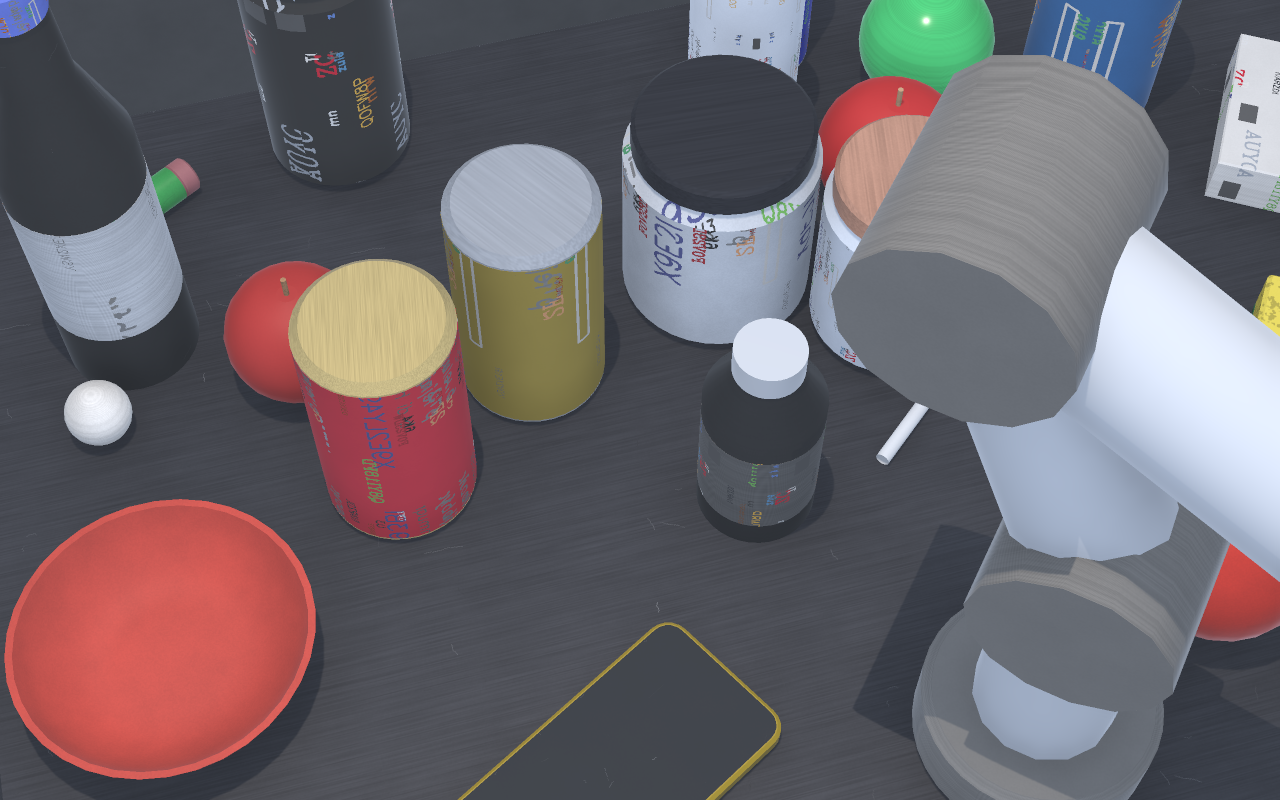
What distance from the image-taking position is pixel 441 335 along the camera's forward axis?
0.737m

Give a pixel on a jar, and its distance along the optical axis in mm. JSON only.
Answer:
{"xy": [719, 196], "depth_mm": 792}

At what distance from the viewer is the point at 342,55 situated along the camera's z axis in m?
0.853

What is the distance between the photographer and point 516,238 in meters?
0.762

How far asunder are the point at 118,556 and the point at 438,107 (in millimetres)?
291

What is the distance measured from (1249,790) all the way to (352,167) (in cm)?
49.3

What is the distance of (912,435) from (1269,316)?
17.1 centimetres

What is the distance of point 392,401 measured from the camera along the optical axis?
2.399ft

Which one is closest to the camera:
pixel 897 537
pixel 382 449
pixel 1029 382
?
pixel 1029 382

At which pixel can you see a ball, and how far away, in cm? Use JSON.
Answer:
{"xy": [925, 38], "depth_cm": 90.9}

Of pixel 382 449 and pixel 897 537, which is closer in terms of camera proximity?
pixel 382 449

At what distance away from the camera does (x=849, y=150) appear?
81.2cm

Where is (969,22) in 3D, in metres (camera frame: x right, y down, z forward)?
(0.158, -0.182, 0.913)

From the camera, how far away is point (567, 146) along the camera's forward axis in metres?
0.947

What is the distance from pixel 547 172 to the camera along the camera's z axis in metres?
0.781

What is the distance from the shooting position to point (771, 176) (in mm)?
796

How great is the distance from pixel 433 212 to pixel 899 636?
1.014 feet

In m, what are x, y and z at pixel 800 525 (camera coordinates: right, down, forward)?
(0.070, 0.055, 0.831)

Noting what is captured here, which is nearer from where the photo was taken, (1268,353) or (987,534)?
(1268,353)
